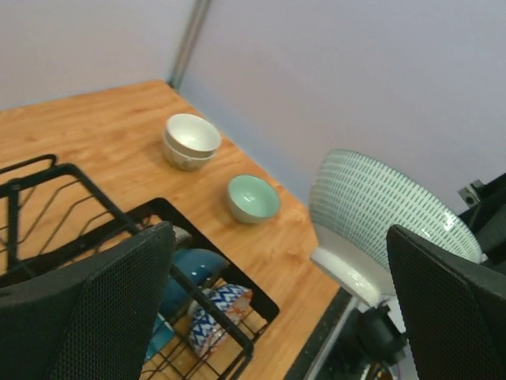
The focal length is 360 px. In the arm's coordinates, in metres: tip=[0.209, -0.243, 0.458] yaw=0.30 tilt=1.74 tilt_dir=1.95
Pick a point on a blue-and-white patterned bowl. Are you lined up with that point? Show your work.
Blue-and-white patterned bowl: pixel (232, 296)
Going straight down, the gripper lands: below the picture
Gap right in the picture ≈ 0.082 m
Gap up in the picture ≈ 0.181 m
Picture right, in the arm's axes = (cos(yaw), sin(yaw)) = (cos(0.30), sin(0.30)) = (0.955, 0.296)
Picture up, in the arm's axes = (-sin(yaw), cos(yaw)) = (-0.296, 0.955)
Move = gap right · picture right + gap up · picture up = 0.082 · (0.955, 0.296) + 0.181 · (-0.296, 0.955) = (0.025, 0.197) m
Goal = tip + move = (0.209, -0.243) + (0.025, 0.197) = (0.234, -0.046) m
Length of the move = √(0.025² + 0.197²) = 0.199 m
Lined up (within 0.02 m)? 0.199 ≥ 0.02, so no
